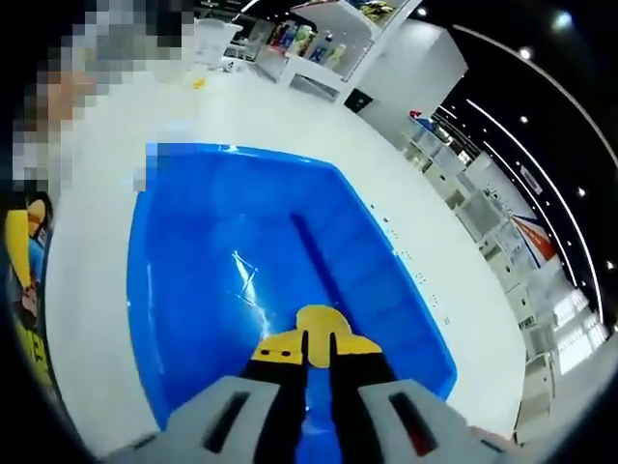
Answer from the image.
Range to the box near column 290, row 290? Approx. 6.8 in.
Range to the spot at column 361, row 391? Approx. 2.0 in.
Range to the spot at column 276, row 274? Approx. 7.0 in.
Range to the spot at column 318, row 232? Approx. 8.5 in.
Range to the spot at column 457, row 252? Approx. 18.0 in.
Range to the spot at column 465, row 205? Approx. 66.6 in.
